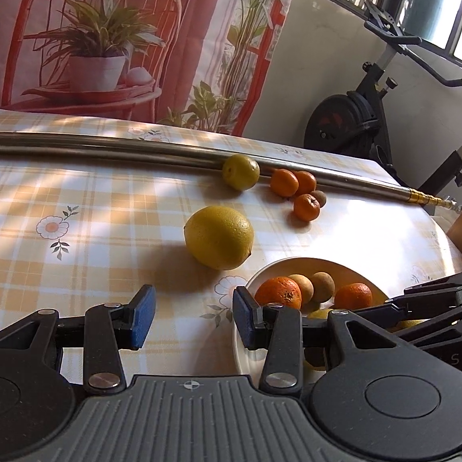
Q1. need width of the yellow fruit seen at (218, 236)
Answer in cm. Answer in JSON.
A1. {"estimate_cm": 5.9}

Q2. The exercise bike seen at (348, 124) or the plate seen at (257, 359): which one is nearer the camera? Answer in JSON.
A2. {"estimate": "plate"}

